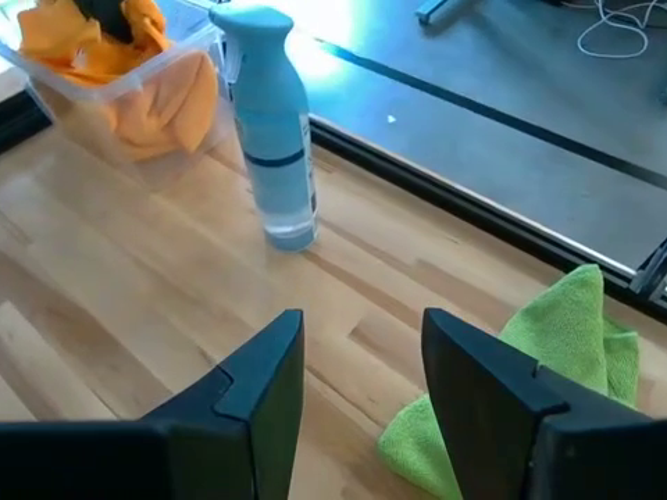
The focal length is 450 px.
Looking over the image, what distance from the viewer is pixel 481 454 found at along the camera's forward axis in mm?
75

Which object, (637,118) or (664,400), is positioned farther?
(637,118)

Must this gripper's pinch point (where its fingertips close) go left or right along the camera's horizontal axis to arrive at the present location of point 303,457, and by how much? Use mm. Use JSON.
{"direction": "left", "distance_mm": 32}

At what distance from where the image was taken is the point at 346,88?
6.983 feet

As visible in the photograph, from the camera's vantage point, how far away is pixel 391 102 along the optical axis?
2.054 meters

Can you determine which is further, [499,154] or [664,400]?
[499,154]

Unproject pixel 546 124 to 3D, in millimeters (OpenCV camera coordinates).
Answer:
(902, -532, 1915)

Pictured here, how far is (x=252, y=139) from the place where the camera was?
0.352 meters

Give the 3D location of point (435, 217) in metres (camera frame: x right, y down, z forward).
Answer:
(0.111, -0.036, 0.495)

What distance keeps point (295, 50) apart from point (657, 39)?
5.981 ft

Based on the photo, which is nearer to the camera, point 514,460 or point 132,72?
point 514,460

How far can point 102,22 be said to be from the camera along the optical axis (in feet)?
1.454

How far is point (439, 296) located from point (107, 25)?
0.426 meters

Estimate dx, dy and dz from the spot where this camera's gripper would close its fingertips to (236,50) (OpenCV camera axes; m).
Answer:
(-0.073, -0.152, 0.190)

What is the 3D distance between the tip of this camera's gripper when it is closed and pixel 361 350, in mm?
305

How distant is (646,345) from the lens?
1.310 feet

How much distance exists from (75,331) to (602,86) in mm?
2343

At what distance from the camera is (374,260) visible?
46.3cm

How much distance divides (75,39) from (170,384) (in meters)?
0.347

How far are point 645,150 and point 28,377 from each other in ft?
6.964

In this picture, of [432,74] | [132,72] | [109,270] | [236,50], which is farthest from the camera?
[432,74]

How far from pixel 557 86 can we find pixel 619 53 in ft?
1.455

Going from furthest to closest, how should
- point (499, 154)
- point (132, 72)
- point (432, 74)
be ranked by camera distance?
point (432, 74)
point (499, 154)
point (132, 72)

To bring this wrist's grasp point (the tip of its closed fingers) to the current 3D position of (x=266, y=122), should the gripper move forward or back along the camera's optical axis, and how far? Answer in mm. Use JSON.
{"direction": "forward", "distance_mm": 228}

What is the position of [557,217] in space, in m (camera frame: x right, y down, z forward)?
(0.796, -0.116, 1.608)

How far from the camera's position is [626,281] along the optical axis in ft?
1.385

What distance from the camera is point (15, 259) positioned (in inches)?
18.84
